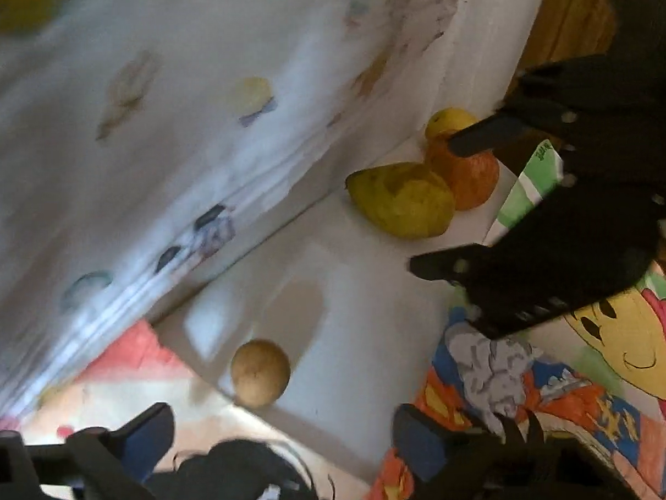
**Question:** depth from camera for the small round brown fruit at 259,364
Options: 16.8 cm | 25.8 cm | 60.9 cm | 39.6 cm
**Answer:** 16.8 cm

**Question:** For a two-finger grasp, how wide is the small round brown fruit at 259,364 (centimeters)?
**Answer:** 2.6 cm.

